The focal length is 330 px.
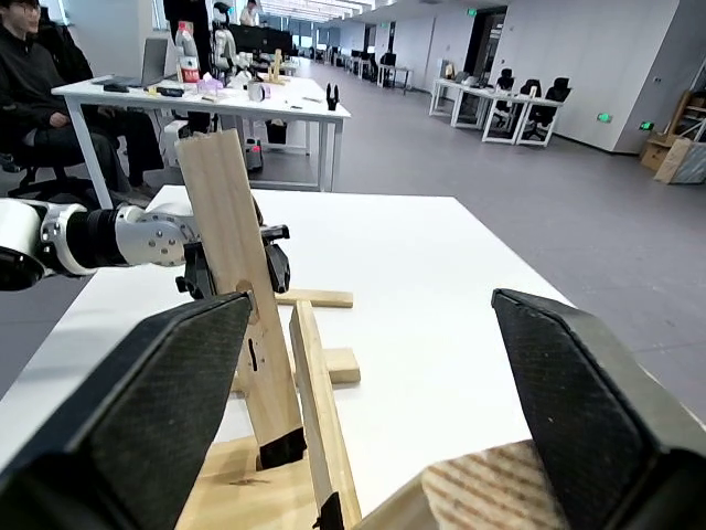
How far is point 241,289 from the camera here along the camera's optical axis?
23.1 centimetres

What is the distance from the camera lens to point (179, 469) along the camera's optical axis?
6.6 centimetres

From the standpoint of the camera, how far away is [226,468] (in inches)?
10.27

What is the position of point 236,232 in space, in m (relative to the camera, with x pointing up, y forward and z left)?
(0.032, 0.217, 0.085)

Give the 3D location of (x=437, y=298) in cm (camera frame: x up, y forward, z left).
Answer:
(-2.7, 51.7, -11.0)

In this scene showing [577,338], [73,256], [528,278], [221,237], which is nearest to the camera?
[577,338]

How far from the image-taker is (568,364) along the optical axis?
0.06 meters

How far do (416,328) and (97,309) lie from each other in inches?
15.95

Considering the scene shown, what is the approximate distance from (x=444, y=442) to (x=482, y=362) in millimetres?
127

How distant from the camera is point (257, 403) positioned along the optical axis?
25.0 cm

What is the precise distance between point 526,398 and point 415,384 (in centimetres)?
30.9

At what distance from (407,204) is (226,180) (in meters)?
0.66

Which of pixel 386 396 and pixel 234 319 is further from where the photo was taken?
pixel 386 396

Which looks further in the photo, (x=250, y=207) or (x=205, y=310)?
(x=250, y=207)

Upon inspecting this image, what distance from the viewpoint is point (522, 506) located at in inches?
2.52

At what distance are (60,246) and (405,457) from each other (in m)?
0.36

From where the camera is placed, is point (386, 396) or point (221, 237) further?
point (386, 396)

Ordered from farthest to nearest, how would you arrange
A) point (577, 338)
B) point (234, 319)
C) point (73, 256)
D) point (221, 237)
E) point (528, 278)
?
1. point (528, 278)
2. point (73, 256)
3. point (221, 237)
4. point (234, 319)
5. point (577, 338)

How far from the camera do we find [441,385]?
0.38 m

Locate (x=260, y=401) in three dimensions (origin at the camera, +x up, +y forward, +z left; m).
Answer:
(-0.090, 0.250, 0.079)

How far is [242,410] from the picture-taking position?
32.5 cm

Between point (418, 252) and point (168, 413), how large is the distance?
1.945 ft

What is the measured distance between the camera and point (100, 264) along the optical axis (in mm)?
314
